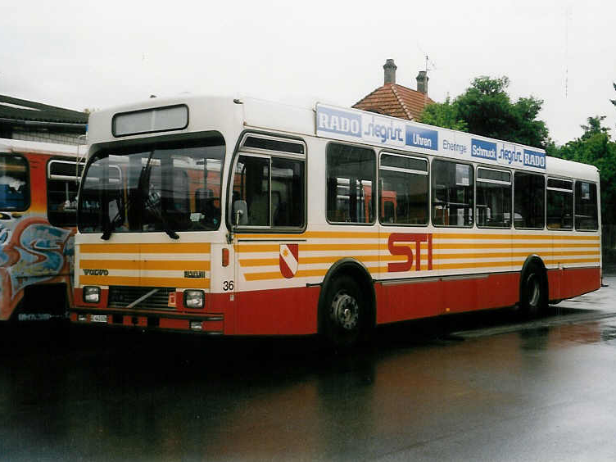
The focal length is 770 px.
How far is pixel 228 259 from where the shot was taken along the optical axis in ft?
25.6

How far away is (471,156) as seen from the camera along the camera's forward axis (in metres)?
12.1

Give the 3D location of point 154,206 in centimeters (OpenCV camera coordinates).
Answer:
(-163, -26, 829)

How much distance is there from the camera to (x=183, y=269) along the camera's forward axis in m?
7.95

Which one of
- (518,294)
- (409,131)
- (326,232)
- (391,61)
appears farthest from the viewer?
(391,61)

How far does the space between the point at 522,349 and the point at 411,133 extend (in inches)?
130

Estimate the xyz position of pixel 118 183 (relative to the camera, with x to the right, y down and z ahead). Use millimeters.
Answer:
(-2090, -529, 8605)

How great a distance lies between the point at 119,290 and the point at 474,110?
20.3 metres

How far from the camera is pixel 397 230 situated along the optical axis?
1032 centimetres

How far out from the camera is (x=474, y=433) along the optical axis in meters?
5.77

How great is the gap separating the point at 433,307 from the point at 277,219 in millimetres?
3573

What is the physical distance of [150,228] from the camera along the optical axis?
27.1 feet

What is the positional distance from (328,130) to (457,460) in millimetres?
4989

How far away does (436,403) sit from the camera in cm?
683

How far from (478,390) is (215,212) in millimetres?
3133

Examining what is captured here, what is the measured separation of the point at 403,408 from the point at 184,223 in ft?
9.79

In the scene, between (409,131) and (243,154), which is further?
(409,131)

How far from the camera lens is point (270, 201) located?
837 cm

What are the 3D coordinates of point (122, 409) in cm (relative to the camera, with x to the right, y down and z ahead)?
(-157, 152, 662)

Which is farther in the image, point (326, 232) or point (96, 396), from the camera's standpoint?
point (326, 232)

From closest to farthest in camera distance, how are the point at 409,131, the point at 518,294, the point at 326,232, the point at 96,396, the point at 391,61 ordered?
the point at 96,396
the point at 326,232
the point at 409,131
the point at 518,294
the point at 391,61

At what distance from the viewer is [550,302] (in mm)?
14519

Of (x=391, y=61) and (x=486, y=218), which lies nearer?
(x=486, y=218)
